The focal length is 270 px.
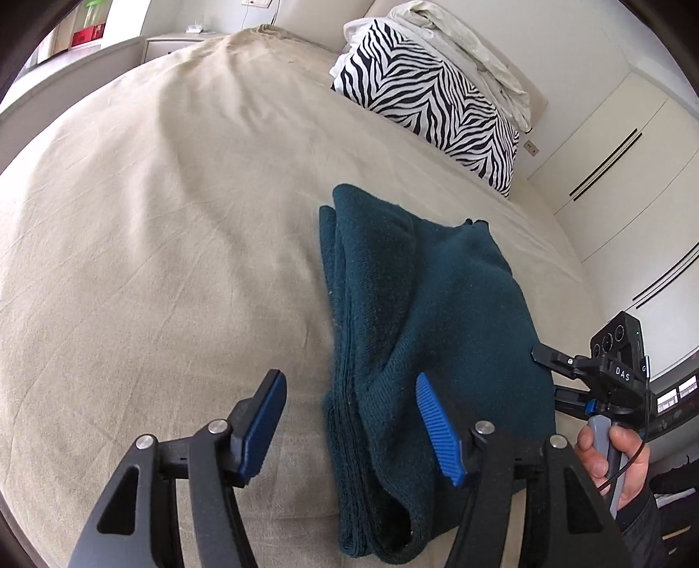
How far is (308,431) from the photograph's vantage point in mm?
125

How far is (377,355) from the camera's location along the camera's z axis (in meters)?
0.145

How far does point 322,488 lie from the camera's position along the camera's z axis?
109 millimetres

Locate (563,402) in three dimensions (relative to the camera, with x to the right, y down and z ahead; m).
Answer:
(0.241, 0.128, 0.210)

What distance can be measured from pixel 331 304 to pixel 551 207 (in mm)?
2457

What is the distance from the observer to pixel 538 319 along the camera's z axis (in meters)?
0.349

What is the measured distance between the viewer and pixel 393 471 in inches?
4.10

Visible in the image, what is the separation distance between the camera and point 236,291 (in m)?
0.148

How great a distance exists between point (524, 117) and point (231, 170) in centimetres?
103.4

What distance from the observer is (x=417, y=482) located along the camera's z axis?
10.0 cm

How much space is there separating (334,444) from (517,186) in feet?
3.757

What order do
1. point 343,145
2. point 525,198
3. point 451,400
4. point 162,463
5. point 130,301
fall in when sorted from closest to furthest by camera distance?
point 162,463 → point 451,400 → point 130,301 → point 343,145 → point 525,198

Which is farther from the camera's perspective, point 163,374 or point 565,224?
point 565,224

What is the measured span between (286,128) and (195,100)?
13.7 centimetres

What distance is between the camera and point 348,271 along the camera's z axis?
173mm

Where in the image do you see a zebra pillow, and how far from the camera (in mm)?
(433, 104), 545 mm

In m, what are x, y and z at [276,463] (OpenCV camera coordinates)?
(-0.036, 0.087, 0.107)

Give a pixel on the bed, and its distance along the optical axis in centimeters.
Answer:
(152, 263), 12.9 centimeters

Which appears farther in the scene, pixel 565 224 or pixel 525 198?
pixel 565 224
